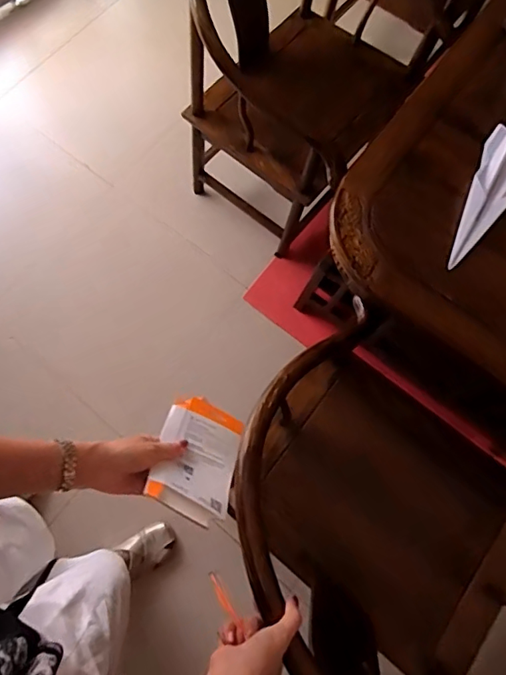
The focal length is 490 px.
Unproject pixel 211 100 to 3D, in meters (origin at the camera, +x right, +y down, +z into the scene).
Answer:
(-0.114, -0.663, 1.307)

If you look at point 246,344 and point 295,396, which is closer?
point 295,396

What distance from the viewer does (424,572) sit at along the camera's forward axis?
1109 millimetres

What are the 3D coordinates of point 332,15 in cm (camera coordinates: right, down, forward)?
(28.0, -112.4, 164.0)

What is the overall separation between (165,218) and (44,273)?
501mm

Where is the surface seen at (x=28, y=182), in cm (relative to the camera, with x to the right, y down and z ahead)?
(-84.7, -58.5, 173.0)

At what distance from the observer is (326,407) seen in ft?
3.80

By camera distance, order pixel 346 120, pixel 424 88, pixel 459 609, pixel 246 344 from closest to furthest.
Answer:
pixel 424 88 < pixel 459 609 < pixel 346 120 < pixel 246 344

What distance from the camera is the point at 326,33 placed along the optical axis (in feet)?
4.59

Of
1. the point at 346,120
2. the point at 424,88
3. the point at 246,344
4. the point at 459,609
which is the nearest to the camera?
the point at 424,88

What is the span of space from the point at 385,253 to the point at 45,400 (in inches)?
52.87

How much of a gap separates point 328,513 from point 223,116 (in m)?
1.02

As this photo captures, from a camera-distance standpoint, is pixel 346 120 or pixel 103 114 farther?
pixel 103 114

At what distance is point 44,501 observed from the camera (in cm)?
137.2

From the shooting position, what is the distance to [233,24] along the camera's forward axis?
48.78 inches

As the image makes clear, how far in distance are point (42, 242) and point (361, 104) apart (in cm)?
120.0

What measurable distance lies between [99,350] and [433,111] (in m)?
1.28

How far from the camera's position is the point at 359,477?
1.17m

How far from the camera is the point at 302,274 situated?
1632mm

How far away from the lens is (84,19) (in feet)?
5.94

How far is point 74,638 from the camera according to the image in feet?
2.21

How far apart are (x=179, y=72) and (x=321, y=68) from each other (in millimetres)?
636
